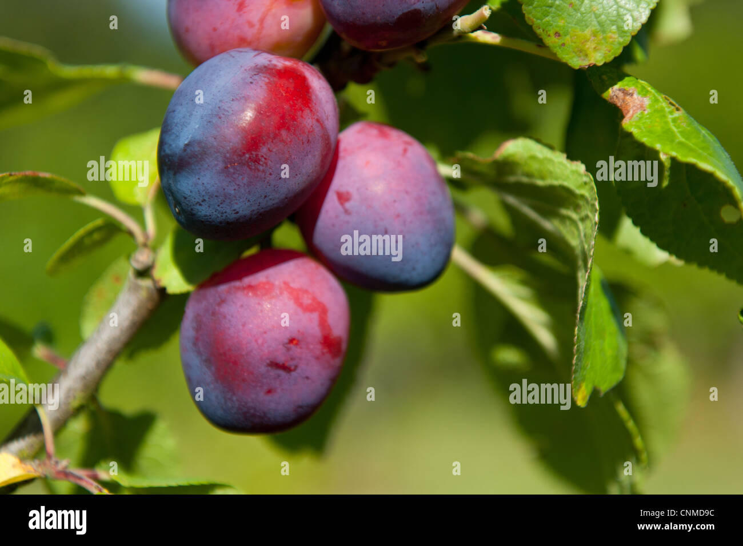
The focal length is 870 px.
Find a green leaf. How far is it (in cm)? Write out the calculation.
Position in the image: (564, 232)
Endpoints: (511, 140), (602, 390)
Size in pixels = sqrt((602 - 511)**2 + (390 - 140)**2) = 266 px
Real size ~ 6.5 cm
Depth = focal length * real size / size in pixels = 870 * 6.5 / 266 = 21.3 cm
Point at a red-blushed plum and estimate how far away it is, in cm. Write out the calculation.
Position in the image: (245, 143)
Endpoints: (183, 226), (304, 62)
Size in pixels = sqrt((304 - 183)**2 + (226 - 62)**2) = 204 px
Real size ~ 4.5 cm
Depth = focal length * real size / size in pixels = 870 * 4.5 / 204 = 19.2 cm
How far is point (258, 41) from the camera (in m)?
0.210
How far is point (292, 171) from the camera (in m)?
0.192
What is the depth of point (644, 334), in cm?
28.2
